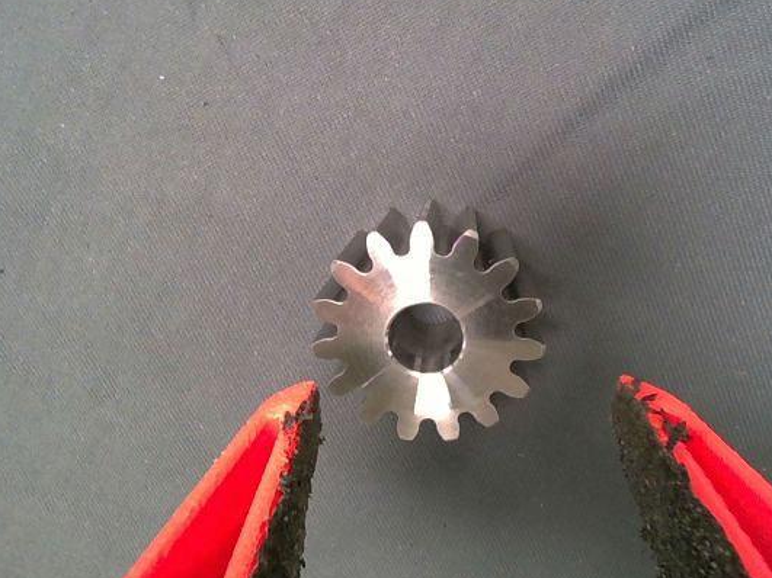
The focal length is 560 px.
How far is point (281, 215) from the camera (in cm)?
14.9
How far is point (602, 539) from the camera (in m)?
0.163
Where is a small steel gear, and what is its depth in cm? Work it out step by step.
Pixel: (439, 355)
Opposite edges: (364, 392), (511, 246)
Size in the image = sqrt((511 - 364)^2 + (392 - 246)^2) = 207 px
Real size ≈ 5.0 cm
Distance from the camera = focal length * real size / size in the image = 560 * 5.0 / 207 = 13.5 cm
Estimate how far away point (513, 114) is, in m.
0.139
